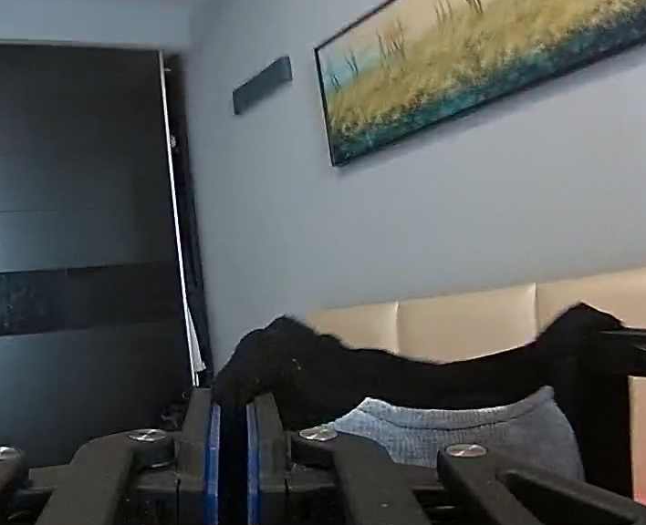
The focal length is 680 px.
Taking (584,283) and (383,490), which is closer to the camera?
(383,490)

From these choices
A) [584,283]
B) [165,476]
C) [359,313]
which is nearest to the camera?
[165,476]

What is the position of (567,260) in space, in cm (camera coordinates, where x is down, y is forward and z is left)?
(-0.3, 143.0, -53.8)

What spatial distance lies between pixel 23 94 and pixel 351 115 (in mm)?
1437

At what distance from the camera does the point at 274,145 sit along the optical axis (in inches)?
94.31

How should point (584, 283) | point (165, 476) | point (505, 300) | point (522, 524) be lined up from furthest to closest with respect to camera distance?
point (505, 300) → point (584, 283) → point (165, 476) → point (522, 524)

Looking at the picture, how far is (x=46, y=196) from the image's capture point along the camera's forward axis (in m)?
2.564

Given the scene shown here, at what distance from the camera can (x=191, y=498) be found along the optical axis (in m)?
0.094

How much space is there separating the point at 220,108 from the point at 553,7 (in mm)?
1653

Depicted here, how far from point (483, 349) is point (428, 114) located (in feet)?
2.044

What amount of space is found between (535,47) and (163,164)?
186.4 cm

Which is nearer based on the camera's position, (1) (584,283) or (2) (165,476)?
(2) (165,476)

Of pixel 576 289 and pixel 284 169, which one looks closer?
pixel 576 289

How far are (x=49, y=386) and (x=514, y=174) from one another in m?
1.891

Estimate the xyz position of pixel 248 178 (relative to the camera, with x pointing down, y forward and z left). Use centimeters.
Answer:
(-31.9, 255.9, 27.9)

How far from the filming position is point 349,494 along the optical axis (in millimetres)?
86

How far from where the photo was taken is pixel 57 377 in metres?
2.488

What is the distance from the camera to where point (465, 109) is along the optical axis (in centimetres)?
161.9

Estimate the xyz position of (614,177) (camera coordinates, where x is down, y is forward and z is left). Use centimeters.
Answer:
(-17.0, 131.2, -60.6)

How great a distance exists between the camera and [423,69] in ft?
5.673

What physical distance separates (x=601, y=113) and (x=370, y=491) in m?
1.404

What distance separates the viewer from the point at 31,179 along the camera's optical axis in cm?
253.4

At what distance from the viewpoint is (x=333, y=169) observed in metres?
2.127
